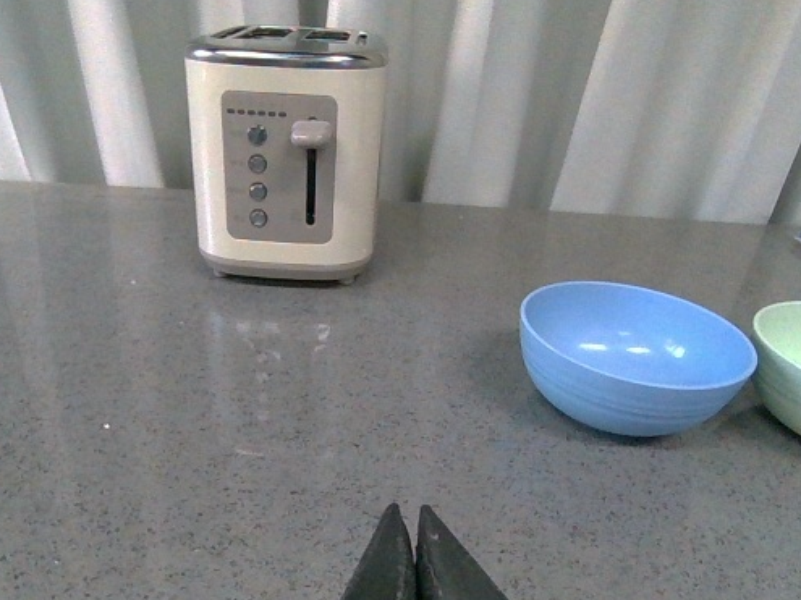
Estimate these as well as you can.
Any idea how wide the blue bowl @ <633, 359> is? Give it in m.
Probably around 0.114 m.
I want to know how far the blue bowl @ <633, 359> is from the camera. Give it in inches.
Depth: 16.9 in.
